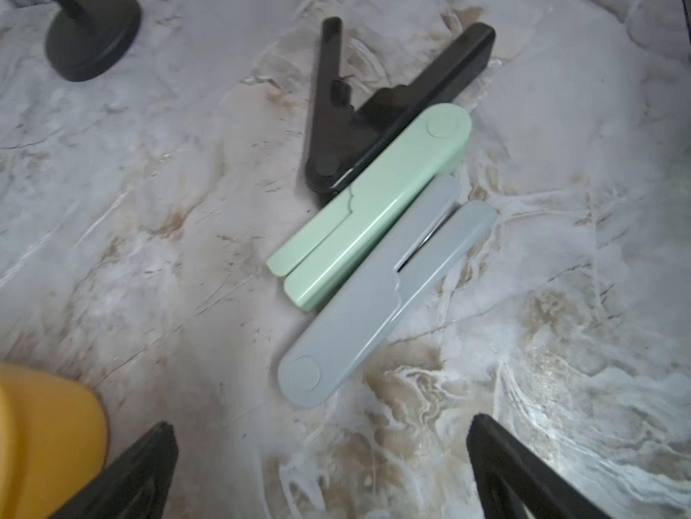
| the grey pliers near (377, 296) camera distance | 160mm. |
| pixel (222, 236) camera distance | 206mm. |
| pixel (484, 159) camera distance | 196mm. |
| pixel (581, 421) camera distance | 149mm. |
| pixel (431, 138) camera distance | 177mm. |
| pixel (58, 89) camera distance | 287mm. |
